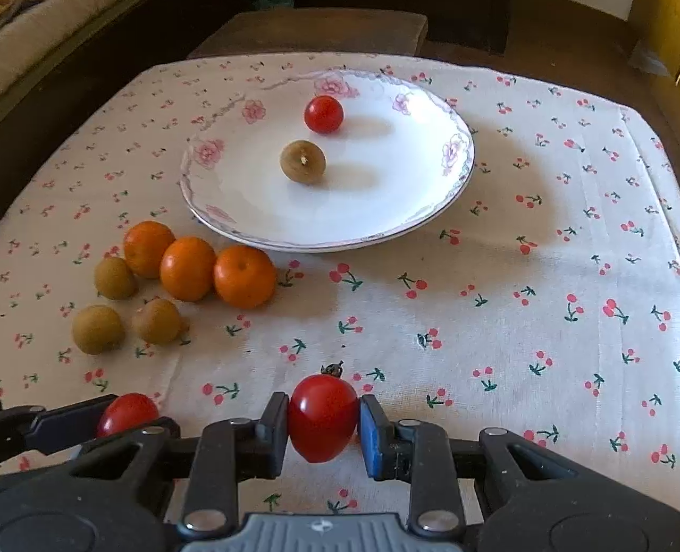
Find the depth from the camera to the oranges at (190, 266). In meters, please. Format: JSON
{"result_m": 0.196}
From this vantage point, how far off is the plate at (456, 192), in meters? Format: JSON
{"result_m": 0.197}
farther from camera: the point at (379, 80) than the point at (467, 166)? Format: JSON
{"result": true}
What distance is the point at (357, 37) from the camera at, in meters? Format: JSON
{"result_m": 0.390}
